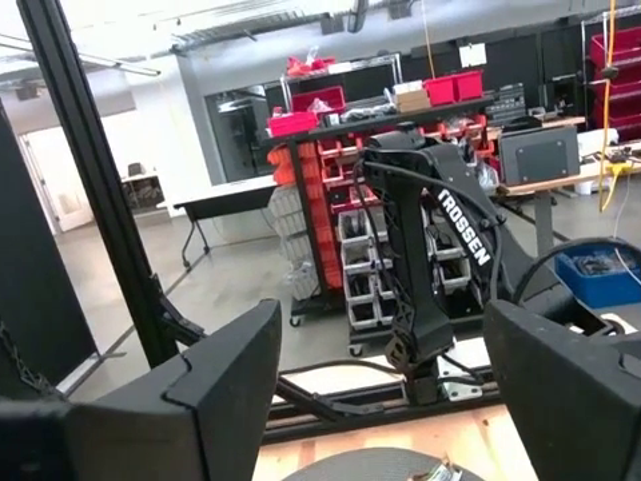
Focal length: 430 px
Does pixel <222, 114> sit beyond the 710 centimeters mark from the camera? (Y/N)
N
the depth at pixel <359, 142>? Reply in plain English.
The distance between the lens and pixel <359, 142> is 231 centimeters.
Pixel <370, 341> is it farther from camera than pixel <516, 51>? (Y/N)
N
